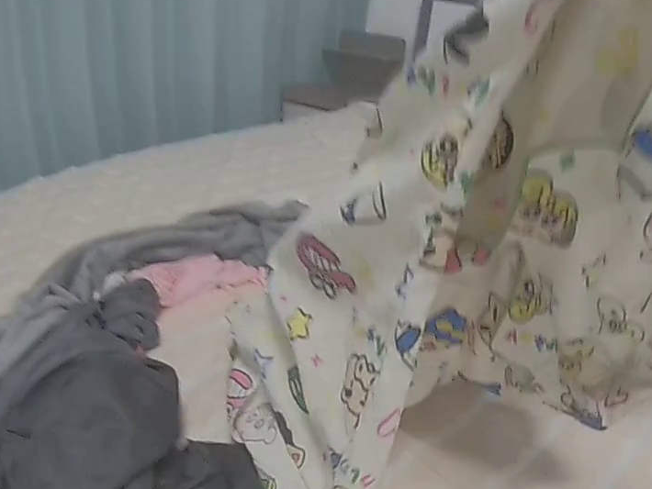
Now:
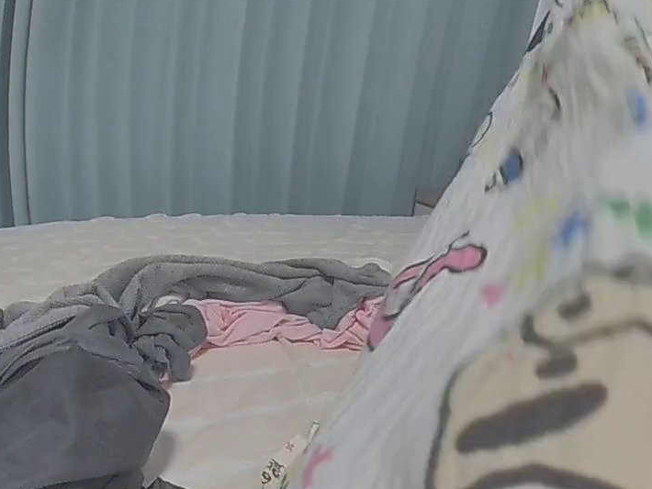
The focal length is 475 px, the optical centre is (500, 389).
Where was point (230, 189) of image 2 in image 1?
[95, 133]
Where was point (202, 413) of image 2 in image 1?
[189, 373]
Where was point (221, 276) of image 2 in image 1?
[158, 243]
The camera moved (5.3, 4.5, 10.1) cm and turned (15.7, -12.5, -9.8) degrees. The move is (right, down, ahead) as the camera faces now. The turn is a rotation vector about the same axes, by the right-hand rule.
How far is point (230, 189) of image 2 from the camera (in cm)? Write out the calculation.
Same point in image 1: (95, 133)
Lens distortion: too large to triangulate
Depth ~ 125.0 cm
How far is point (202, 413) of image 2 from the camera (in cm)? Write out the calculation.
Same point in image 1: (189, 373)
Lens distortion: too large to triangulate
Depth ~ 40.6 cm
